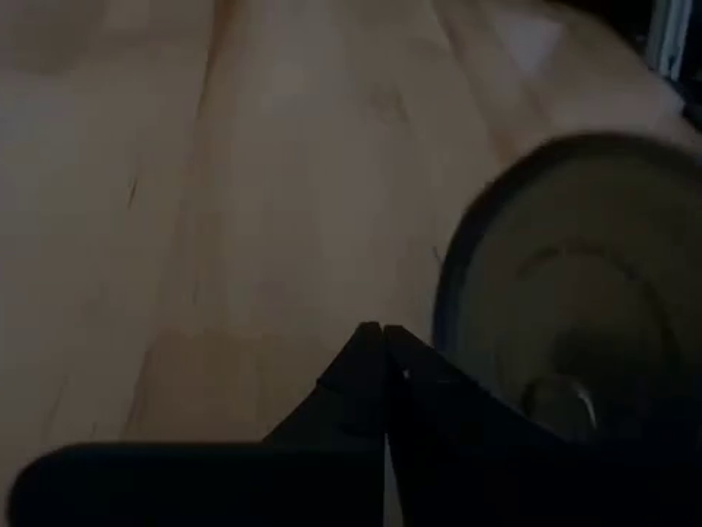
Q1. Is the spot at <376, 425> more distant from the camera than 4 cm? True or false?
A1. True.

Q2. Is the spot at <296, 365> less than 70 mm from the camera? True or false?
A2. False.

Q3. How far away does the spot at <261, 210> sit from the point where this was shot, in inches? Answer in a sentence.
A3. Looking through the camera, the spot at <261, 210> is about 6.1 in away.

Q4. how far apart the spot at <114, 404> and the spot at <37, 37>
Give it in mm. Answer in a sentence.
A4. The Euclidean distance from the spot at <114, 404> to the spot at <37, 37> measures 160 mm.

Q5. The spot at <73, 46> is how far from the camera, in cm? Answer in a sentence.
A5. The spot at <73, 46> lies at roughly 18.6 cm from the camera.

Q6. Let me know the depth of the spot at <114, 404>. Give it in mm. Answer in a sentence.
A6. The z-distance from the camera to the spot at <114, 404> is 104 mm.

